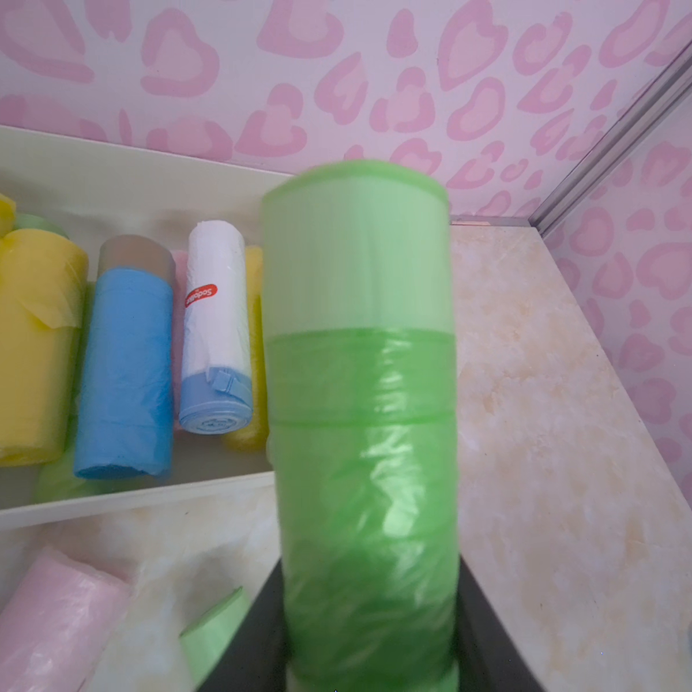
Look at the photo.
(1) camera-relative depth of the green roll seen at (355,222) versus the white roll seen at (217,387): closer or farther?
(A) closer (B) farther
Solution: A
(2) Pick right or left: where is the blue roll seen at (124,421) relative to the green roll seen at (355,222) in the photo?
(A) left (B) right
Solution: A
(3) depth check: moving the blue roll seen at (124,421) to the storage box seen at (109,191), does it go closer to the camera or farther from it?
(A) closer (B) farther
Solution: B
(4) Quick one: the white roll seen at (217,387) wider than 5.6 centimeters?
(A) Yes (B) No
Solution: B
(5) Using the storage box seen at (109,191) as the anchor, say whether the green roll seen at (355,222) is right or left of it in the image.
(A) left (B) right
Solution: B
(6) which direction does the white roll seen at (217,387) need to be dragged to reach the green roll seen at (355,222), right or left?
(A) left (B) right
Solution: B
